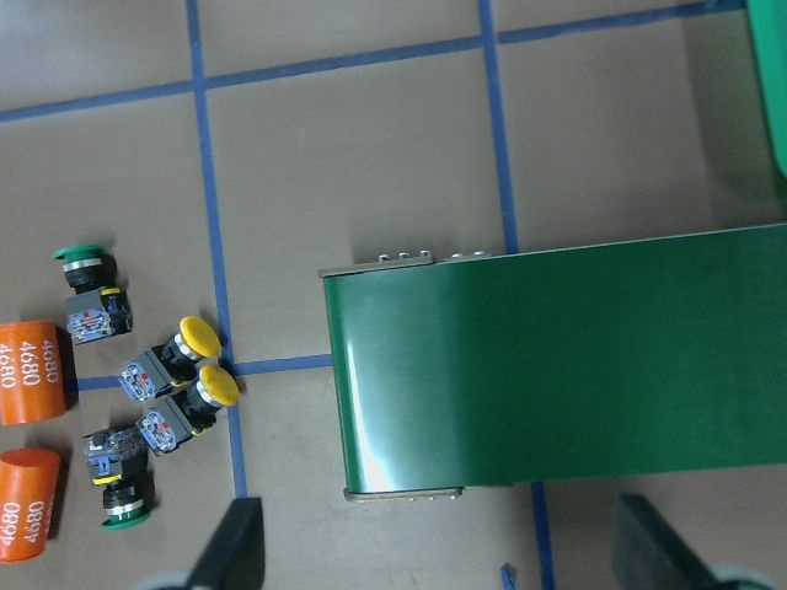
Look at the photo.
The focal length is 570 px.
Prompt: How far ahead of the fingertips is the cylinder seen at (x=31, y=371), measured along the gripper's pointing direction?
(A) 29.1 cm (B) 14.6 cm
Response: (A) 29.1 cm

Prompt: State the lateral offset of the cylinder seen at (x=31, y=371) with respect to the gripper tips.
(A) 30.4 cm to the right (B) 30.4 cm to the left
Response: (B) 30.4 cm to the left

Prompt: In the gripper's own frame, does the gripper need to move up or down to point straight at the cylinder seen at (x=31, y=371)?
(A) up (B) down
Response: (B) down

